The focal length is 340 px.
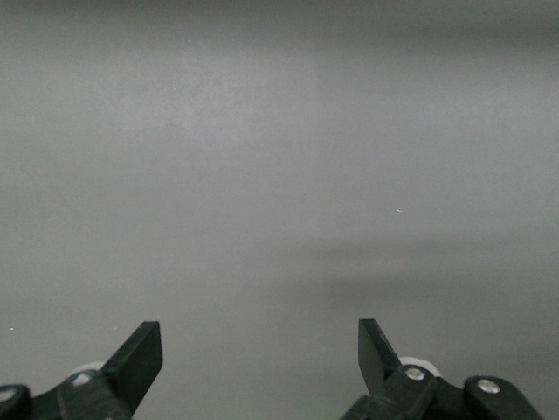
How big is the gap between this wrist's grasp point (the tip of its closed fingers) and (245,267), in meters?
0.44

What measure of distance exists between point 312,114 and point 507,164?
1.131 ft

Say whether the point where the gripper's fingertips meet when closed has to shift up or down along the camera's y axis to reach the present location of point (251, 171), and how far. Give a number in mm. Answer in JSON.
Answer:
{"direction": "up", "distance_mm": 134}

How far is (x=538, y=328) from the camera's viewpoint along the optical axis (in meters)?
0.62

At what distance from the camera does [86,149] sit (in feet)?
1.85

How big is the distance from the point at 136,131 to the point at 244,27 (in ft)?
0.80

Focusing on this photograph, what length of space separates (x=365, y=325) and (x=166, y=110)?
0.52m

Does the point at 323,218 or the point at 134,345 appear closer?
the point at 134,345

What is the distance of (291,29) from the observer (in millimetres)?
535

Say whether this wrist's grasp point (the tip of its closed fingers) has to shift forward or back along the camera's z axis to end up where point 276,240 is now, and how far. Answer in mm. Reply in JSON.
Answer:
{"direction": "forward", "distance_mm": 425}

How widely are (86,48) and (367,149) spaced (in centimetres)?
48.4

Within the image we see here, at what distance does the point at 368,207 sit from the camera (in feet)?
1.91

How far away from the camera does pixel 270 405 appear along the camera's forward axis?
64.1 centimetres

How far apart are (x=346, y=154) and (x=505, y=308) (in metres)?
0.41

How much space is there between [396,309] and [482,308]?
159 millimetres

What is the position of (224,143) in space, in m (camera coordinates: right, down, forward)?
(-0.097, -0.116, 0.564)

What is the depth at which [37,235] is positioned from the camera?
58.6cm

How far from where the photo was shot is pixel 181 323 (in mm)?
613

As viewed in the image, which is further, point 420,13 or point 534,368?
point 534,368

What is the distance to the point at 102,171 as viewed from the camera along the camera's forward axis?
1.870ft

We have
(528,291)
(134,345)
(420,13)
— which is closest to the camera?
(134,345)

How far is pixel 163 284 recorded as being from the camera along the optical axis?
0.60m

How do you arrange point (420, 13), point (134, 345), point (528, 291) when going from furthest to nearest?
point (528, 291), point (420, 13), point (134, 345)

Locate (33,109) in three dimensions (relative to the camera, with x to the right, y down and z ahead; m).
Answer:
(-0.409, -0.171, 0.553)

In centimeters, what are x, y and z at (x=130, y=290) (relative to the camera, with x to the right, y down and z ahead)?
(-27.2, 13.8, 60.3)

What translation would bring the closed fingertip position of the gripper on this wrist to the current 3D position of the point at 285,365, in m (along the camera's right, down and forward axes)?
(0.016, 0.219, 0.463)

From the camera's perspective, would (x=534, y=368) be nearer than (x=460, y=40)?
No
